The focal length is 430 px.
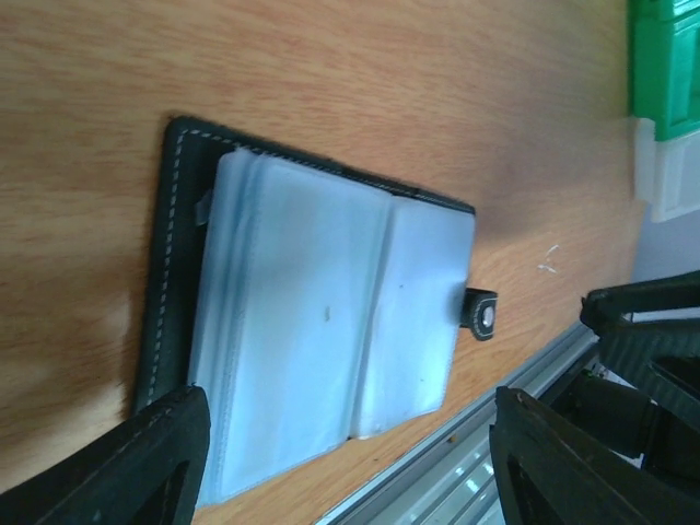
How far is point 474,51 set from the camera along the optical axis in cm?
19.1

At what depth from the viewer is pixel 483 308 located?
196 millimetres

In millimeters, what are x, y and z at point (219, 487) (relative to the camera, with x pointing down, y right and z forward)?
(61, -34, 113)

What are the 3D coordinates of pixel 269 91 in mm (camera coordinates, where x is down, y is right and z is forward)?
(-47, -21, 119)

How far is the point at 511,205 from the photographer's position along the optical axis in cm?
25.2

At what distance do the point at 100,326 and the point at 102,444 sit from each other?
38 mm

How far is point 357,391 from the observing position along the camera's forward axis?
16.0cm

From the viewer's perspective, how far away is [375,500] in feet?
0.68

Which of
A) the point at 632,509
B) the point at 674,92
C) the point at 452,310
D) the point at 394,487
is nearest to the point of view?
the point at 632,509

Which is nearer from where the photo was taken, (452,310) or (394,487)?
(452,310)

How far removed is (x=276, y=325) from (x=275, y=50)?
0.251 feet

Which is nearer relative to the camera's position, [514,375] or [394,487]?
[394,487]

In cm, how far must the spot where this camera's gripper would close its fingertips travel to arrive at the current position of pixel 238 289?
4.1

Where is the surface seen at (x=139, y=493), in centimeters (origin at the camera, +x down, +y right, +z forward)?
(3.6, -3.2, 6.5)

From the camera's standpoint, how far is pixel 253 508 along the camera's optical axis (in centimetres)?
14.4

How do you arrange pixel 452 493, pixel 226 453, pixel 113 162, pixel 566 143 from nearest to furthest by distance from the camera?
pixel 113 162
pixel 226 453
pixel 452 493
pixel 566 143

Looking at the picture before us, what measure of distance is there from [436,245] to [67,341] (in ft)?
0.44

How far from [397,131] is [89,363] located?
12.5 centimetres

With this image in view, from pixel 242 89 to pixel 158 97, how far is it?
2.3 centimetres

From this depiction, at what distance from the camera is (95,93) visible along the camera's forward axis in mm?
88

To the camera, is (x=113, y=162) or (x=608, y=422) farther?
(x=608, y=422)

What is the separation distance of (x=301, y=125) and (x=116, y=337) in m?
0.08

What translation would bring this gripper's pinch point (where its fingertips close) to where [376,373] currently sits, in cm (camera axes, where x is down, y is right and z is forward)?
(1.0, 1.1, 7.0)

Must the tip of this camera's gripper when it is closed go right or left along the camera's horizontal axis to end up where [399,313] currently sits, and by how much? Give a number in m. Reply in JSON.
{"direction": "right", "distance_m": 0.020}

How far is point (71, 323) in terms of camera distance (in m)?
0.09

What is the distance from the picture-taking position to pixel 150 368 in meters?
0.10

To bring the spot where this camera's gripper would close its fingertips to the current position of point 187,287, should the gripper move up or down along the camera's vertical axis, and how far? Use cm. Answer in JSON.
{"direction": "up", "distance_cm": 2.7}
